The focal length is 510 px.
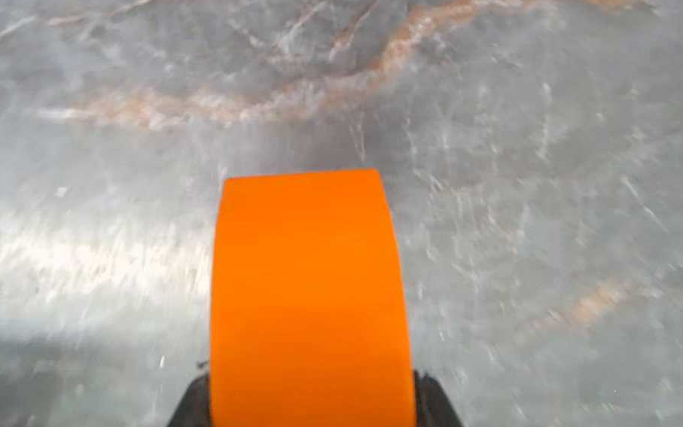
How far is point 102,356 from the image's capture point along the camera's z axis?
0.167 metres

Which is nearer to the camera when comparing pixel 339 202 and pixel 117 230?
pixel 339 202

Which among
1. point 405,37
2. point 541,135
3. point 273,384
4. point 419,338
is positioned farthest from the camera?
point 419,338

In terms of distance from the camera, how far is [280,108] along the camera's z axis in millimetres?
139

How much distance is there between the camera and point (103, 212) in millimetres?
144

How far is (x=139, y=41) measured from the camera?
12.4cm

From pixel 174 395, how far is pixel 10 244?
7.0cm

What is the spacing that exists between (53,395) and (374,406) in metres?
0.133

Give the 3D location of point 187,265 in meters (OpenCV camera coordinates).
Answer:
(-0.047, 0.014, 0.157)

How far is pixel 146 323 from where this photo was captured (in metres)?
0.164

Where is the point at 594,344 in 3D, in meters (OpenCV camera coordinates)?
(0.091, 0.042, 0.198)

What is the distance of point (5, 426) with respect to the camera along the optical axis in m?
0.173

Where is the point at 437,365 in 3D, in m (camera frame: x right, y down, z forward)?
(0.033, 0.047, 0.191)

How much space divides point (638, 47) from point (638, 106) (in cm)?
1.8

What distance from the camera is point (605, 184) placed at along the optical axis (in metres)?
0.167

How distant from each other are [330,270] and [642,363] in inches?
6.66

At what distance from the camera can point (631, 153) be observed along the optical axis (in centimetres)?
16.4

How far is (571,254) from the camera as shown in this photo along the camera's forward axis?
0.583 feet

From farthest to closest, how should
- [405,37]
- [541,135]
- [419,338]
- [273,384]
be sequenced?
[419,338] > [541,135] > [405,37] > [273,384]

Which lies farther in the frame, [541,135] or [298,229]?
[541,135]

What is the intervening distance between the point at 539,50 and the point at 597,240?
68 millimetres

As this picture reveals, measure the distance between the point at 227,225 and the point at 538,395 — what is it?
6.21 inches

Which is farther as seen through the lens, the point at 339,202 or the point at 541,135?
the point at 541,135
